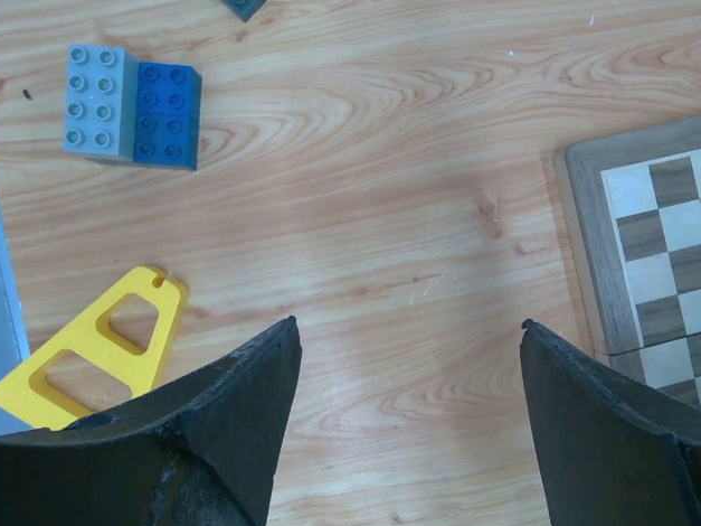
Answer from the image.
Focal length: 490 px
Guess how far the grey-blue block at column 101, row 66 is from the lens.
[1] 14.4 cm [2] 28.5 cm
[2]

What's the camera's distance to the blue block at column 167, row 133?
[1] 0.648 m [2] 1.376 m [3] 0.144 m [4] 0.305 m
[4]

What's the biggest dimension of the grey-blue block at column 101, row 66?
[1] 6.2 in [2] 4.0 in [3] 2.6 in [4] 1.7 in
[3]

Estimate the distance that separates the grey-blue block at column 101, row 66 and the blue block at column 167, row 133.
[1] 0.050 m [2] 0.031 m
[1]

